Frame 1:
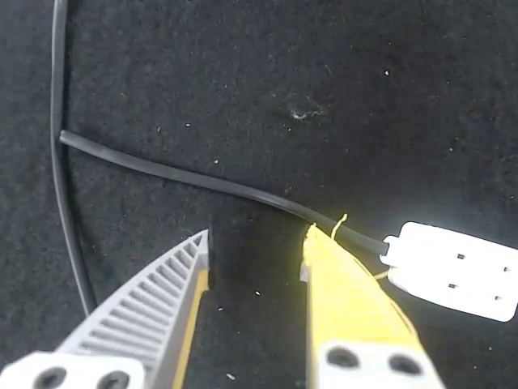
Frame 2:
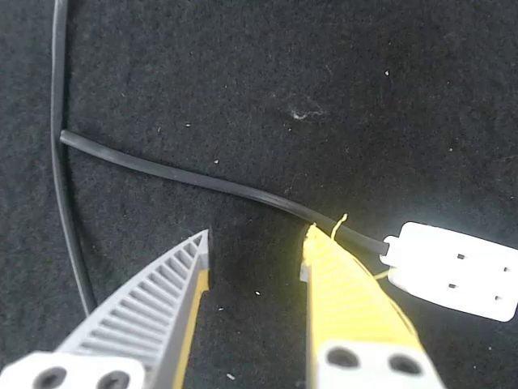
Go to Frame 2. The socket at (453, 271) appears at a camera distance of 14 cm.
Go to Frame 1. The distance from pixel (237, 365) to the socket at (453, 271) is 9 cm.
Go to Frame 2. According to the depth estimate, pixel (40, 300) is 14 cm from the camera.
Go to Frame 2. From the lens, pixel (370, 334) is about 8 cm away.
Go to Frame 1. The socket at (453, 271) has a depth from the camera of 14 cm.
